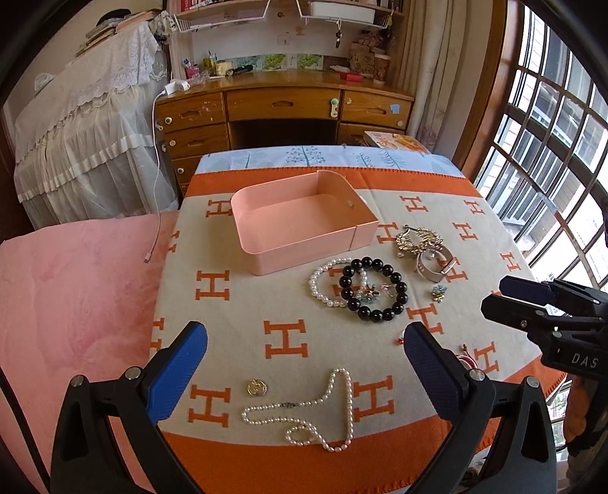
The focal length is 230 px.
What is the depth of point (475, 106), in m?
0.587
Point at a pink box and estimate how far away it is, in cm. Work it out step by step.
Pixel: (292, 222)
Endpoints: (238, 235), (363, 201)
Apparent size = √((363 - 238)² + (235 - 201)²) = 130 px
True size ≈ 18.7 cm
Depth = focal length × true size / apparent size = 230 × 18.7 / 130 = 33.1 cm
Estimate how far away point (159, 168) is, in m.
1.016
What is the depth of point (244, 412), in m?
0.194
